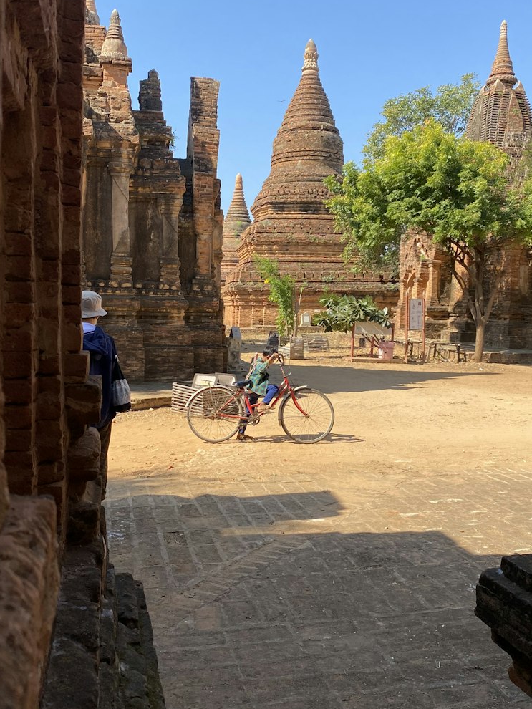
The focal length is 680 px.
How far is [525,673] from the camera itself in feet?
7.53

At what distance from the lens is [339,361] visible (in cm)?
2006

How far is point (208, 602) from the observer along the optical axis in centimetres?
383

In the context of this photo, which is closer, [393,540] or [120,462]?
[393,540]

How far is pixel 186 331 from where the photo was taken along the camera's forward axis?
12.4 metres

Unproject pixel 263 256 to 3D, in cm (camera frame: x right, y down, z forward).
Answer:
(-11, -368, 2560)

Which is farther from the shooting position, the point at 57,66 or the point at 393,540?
the point at 393,540

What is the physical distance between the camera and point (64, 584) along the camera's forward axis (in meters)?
2.06

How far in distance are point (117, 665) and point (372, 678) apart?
134 centimetres

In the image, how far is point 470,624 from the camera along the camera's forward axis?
11.9 ft

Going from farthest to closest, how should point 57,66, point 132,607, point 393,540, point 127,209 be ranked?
point 127,209 → point 393,540 → point 132,607 → point 57,66

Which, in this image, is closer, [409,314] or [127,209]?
[127,209]

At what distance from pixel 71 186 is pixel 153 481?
4.35 meters

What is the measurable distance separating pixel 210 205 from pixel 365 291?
43.0ft

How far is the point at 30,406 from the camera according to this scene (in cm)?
188

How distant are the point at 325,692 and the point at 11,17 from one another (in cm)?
280

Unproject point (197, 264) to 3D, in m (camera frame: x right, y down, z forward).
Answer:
(-1.35, -1.76, 13.35)

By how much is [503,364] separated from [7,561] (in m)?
20.2

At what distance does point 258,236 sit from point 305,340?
18.4 ft

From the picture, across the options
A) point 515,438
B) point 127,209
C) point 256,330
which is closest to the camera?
point 515,438

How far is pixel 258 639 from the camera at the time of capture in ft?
11.2

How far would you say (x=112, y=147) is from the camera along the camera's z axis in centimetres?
1188

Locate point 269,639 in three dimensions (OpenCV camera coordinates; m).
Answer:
(0.02, 1.44, 3.43)
